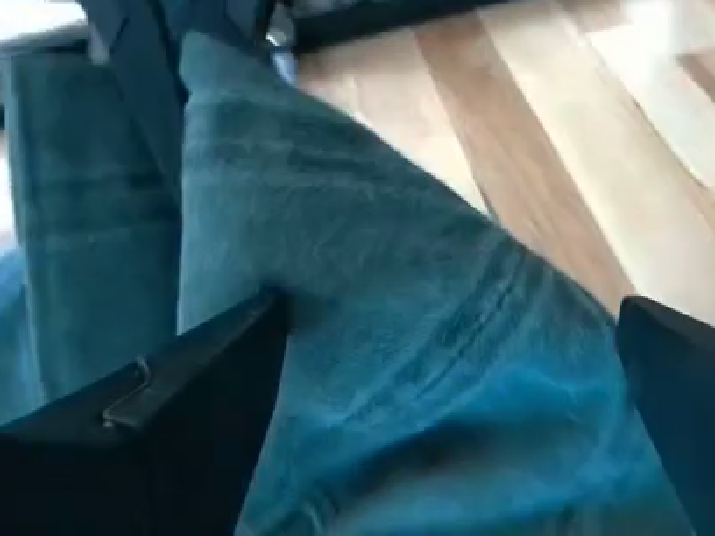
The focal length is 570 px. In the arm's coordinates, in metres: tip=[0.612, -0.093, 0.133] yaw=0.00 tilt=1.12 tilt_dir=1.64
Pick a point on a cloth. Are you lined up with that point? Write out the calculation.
Cloth: pixel (463, 412)
Spot straight below the gripper: (469, 349)
Error right in the image ≈ -0.003 m
Error up in the image ≈ -0.005 m
Image right, in the arm's axes = (cos(yaw), sin(yaw)) = (cos(0.00), sin(0.00)) = (1.000, 0.000)
Image up, in the arm's axes = (-sin(yaw), cos(yaw)) = (0.000, 1.000)
Move = error right × image right + error up × image up = -0.003 × (1.000, 0.000) + (-0.005) × (0.000, 1.000) = (-0.003, -0.005) m
New position = tip + move = (0.612, -0.093) + (-0.003, -0.005) = (0.609, -0.098) m
Distance to move = √((-0.003)² + (-0.005)²) = 0.006 m
Lined up (within 0.02 m)? 0.006 < 0.02, so yes
